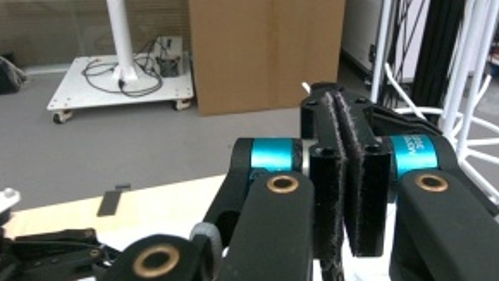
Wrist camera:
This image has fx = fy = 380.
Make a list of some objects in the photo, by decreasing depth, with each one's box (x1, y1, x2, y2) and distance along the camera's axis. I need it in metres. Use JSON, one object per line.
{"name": "white wheeled base", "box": [46, 55, 194, 124], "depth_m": 1.895}
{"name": "black tape piece", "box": [96, 190, 122, 217], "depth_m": 0.486}

